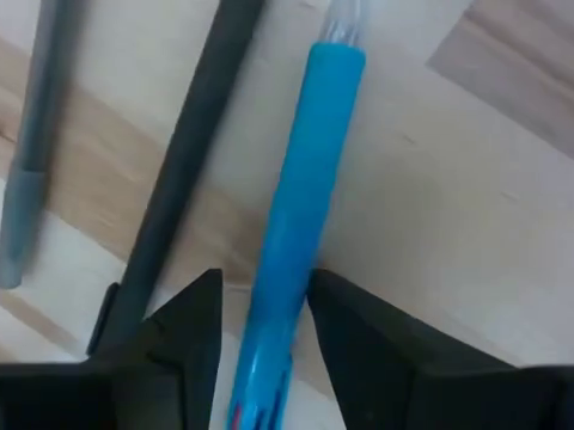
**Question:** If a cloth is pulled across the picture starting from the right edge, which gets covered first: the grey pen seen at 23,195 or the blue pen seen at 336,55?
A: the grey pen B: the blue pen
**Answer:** B

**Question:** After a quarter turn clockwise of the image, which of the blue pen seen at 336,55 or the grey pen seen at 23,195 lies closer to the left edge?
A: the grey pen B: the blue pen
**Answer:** A

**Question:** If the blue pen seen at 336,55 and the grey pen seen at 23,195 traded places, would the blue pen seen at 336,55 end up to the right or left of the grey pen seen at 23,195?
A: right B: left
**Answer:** B

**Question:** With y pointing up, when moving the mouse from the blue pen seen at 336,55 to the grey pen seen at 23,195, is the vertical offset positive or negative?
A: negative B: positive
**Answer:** A

